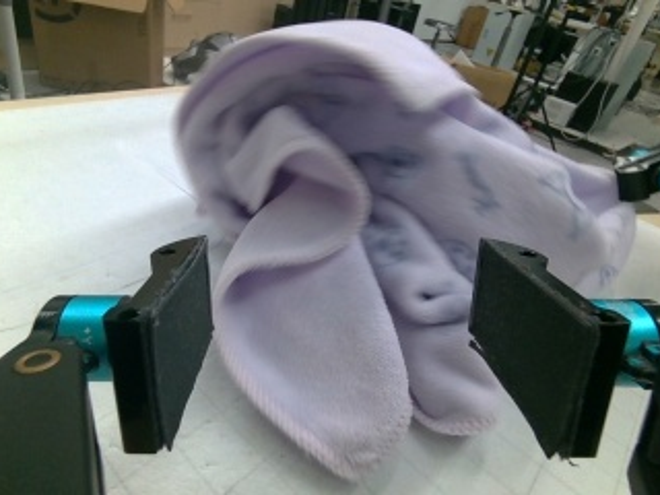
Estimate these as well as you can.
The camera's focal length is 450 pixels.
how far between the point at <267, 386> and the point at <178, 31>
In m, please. 2.64 m
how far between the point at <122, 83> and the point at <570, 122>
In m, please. 2.71 m
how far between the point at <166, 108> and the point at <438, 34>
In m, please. 3.94 m
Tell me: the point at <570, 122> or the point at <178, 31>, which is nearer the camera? the point at <178, 31>
